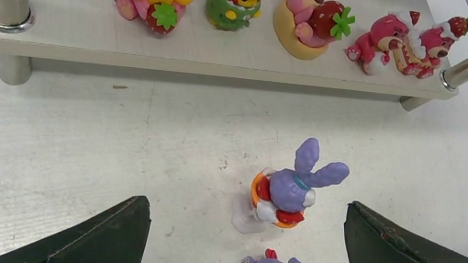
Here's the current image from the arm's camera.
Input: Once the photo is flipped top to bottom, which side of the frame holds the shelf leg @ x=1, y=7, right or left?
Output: left
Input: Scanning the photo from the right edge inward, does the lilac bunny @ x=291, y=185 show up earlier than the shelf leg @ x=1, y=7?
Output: yes
